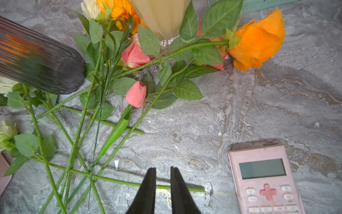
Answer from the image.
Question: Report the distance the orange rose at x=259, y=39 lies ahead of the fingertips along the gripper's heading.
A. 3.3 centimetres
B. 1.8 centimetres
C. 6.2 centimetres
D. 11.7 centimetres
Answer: D

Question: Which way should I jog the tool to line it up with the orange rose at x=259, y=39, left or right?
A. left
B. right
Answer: B

